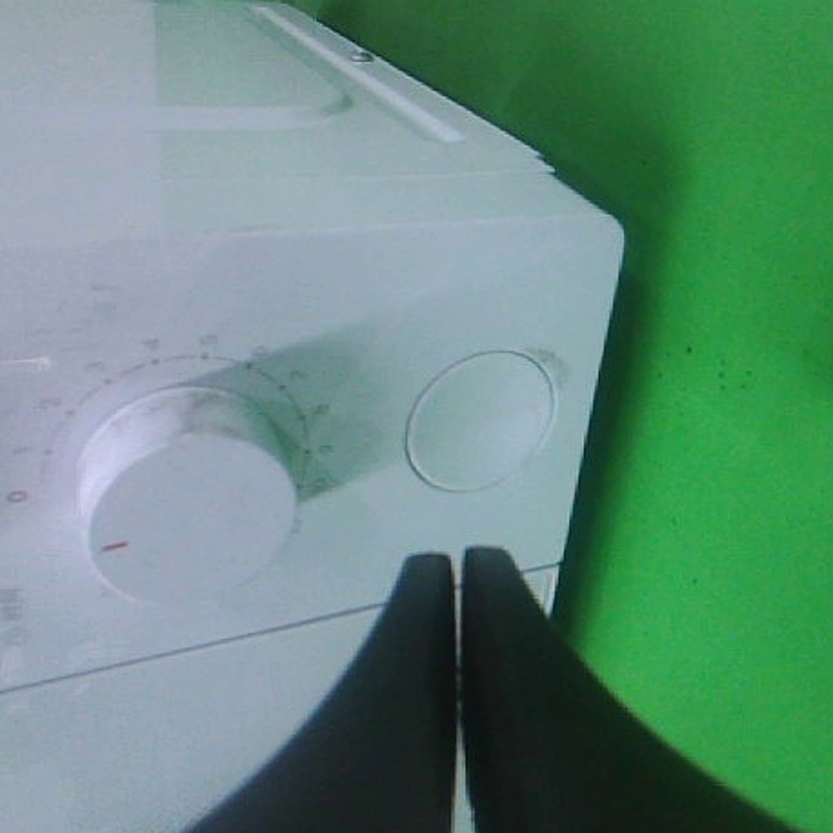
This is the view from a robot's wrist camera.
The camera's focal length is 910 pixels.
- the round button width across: 3.4 cm
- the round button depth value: 19.0 cm
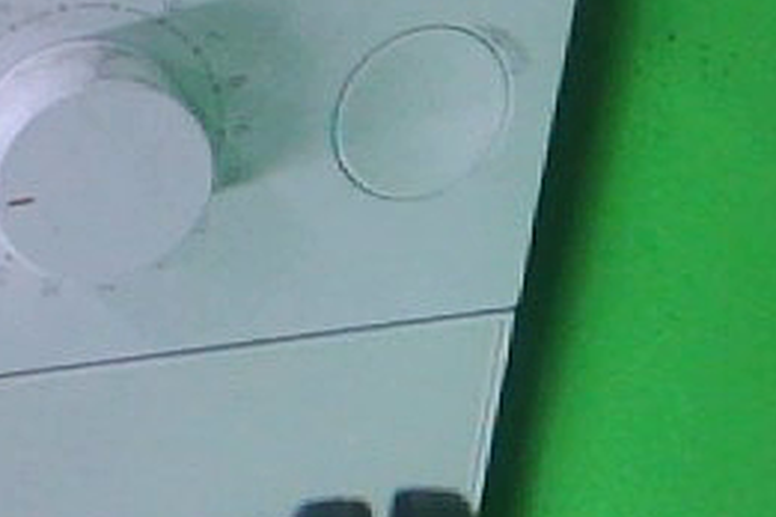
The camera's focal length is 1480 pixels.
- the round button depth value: 26.7 cm
